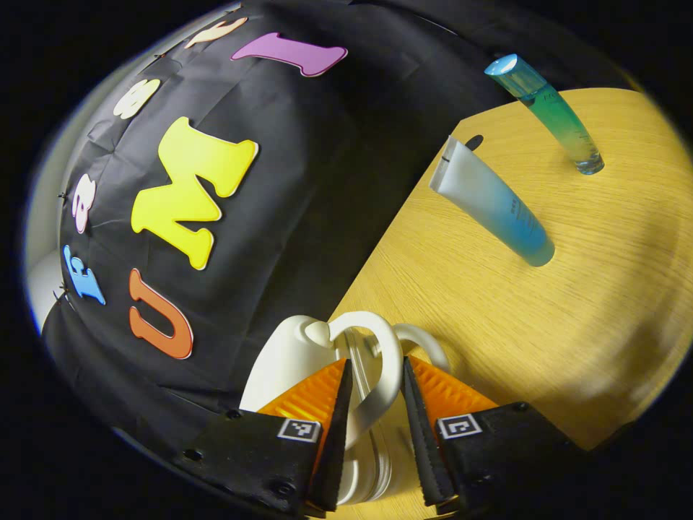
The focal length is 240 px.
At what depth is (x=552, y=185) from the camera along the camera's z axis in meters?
0.138

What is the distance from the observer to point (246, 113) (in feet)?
1.046

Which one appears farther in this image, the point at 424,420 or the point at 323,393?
the point at 323,393

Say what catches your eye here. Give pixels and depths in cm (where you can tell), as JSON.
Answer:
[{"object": "black booth cloth", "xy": [322, 188], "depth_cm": 38.3}, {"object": "wooden table", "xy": [567, 310]}, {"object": "pale blue tube", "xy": [494, 206]}, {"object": "blue-green bottle", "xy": [552, 115]}]

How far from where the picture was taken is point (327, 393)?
0.094m

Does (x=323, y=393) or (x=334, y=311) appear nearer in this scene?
(x=323, y=393)

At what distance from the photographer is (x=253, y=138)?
1.113 feet

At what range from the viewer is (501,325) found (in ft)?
0.460

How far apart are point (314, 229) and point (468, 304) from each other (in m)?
0.302

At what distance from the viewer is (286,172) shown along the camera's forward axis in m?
0.366

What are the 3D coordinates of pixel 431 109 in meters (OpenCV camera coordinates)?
(0.156, -0.348, 0.343)

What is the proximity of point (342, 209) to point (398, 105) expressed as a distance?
10.39 inches

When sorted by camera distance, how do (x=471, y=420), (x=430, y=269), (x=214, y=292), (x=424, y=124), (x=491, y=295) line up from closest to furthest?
(x=471, y=420)
(x=491, y=295)
(x=430, y=269)
(x=424, y=124)
(x=214, y=292)

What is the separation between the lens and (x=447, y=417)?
0.197 feet

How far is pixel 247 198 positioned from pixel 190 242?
0.566ft

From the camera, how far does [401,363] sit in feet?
0.375

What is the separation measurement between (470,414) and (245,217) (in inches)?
17.10

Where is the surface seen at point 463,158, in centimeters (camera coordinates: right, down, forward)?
(5.3, -5.5, 8.7)
